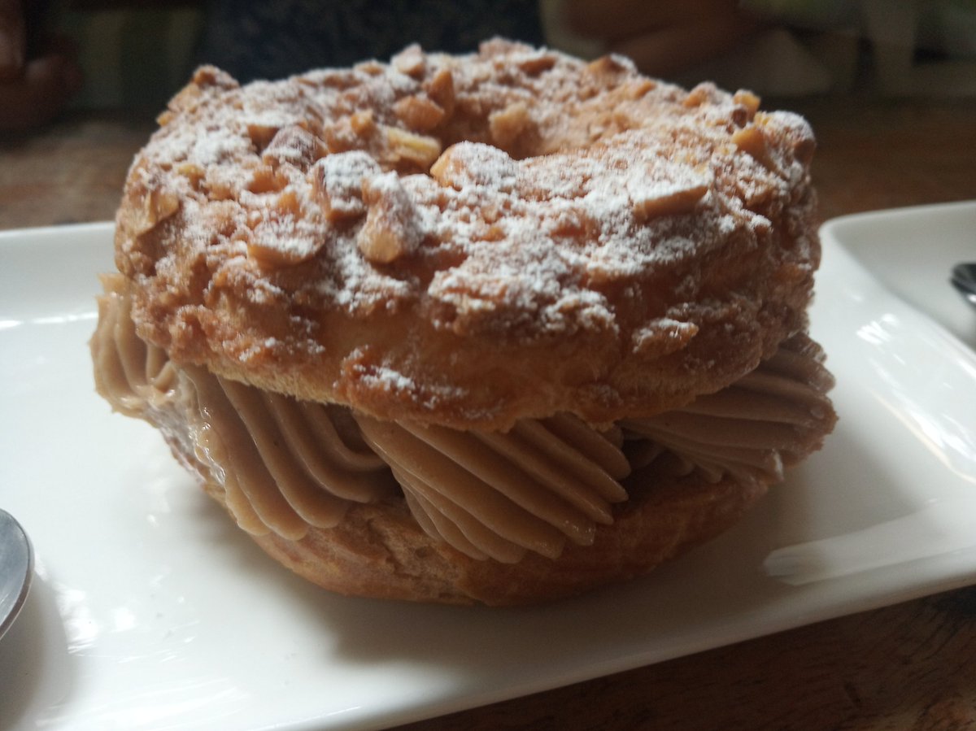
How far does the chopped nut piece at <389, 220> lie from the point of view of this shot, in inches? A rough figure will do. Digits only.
6
